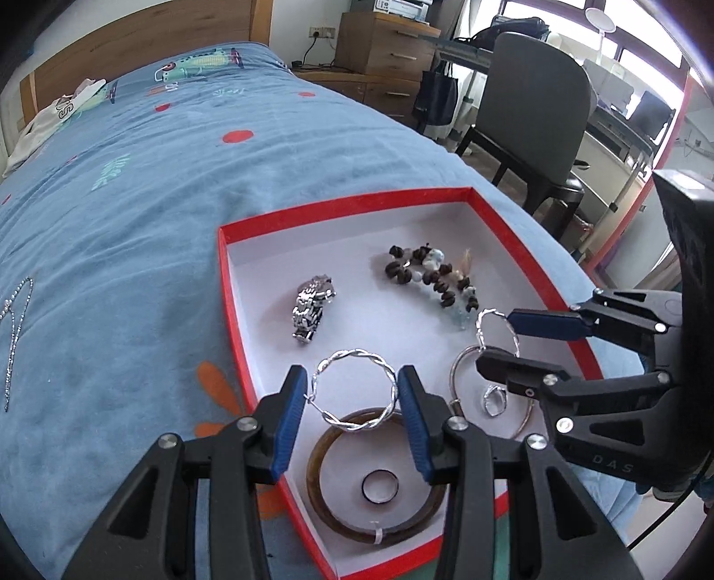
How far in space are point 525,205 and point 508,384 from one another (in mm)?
878

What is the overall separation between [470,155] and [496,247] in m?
1.835

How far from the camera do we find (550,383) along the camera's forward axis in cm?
9.5

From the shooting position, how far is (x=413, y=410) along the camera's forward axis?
84mm

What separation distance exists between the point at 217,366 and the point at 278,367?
34mm

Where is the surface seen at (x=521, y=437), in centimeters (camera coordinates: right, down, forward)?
(11.0, 8.9, 13.8)

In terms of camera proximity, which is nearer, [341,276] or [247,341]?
[247,341]

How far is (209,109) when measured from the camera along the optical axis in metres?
0.389

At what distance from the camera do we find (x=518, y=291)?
191mm

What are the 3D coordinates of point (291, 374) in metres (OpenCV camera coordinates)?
(-0.025, 0.030, 0.107)

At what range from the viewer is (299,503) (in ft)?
0.334

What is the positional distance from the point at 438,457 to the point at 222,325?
5.33 inches

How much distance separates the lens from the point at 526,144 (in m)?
0.652

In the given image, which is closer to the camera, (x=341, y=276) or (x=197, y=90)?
(x=341, y=276)

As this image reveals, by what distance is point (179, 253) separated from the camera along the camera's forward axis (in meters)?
0.176

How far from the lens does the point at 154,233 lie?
0.183 meters

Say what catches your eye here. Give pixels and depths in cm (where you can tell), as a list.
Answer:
- dark beaded bracelet [435,278]
- silver watch [313,305]: 16.1 cm
- small dark ring [379,486]
- brown bangle [321,486]

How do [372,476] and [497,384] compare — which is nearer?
[372,476]
